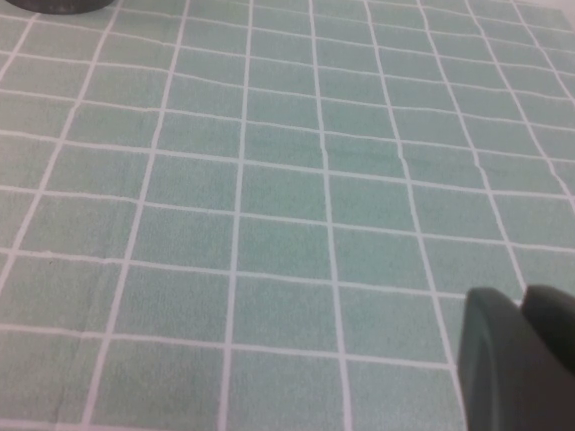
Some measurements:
> How far is the surface at 105,287 located from the surface at 535,340? Answer in a sentence.
The real-world distance between the surface at 105,287 and the surface at 535,340 is approximately 191 mm.
> How far is the surface at 413,171 from me, looking through this camera? Answer in a sentence.
The estimated depth of the surface at 413,171 from the camera is 344 mm.
> The surface at 415,45 — depth? Answer in a sentence.
Looking through the camera, the surface at 415,45 is about 464 mm away.
> The surface at 43,54 or the surface at 535,340: which one is nearer the camera? Answer in a sentence.
Of the surface at 43,54 and the surface at 535,340, the shallower in depth is the surface at 535,340.
> From where the camera is, is the surface at 105,287 the more distant one compared to the surface at 222,66?
No
